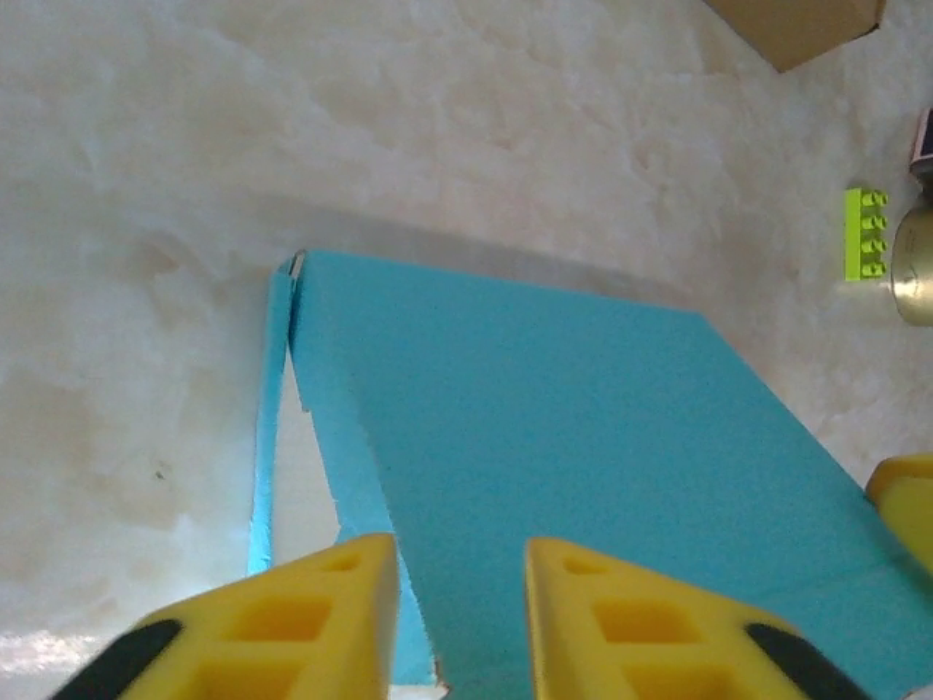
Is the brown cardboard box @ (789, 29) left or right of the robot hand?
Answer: right
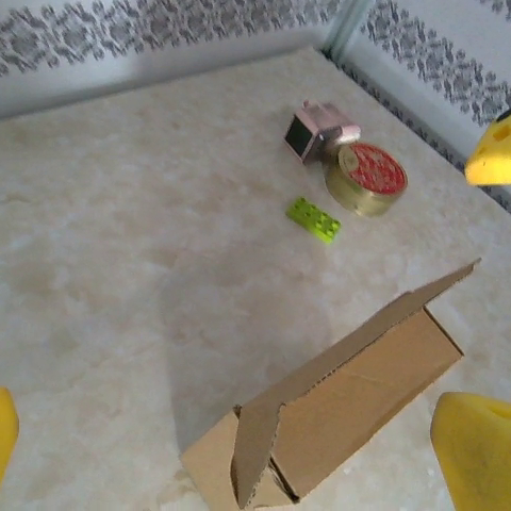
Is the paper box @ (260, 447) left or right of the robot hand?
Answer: right
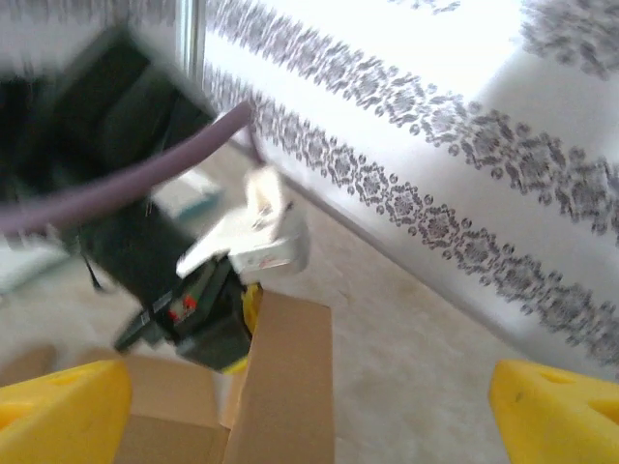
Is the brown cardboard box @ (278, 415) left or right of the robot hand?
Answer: left
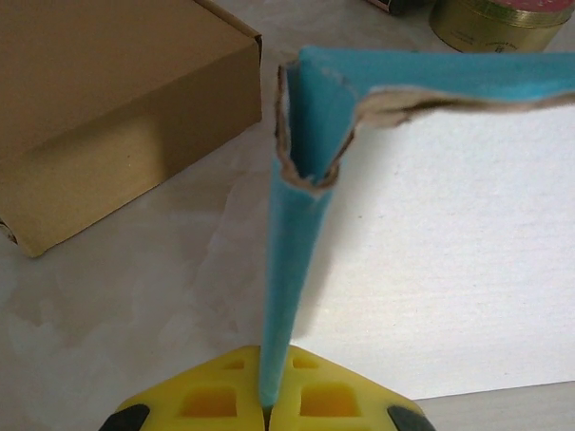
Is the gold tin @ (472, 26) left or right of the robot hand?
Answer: right
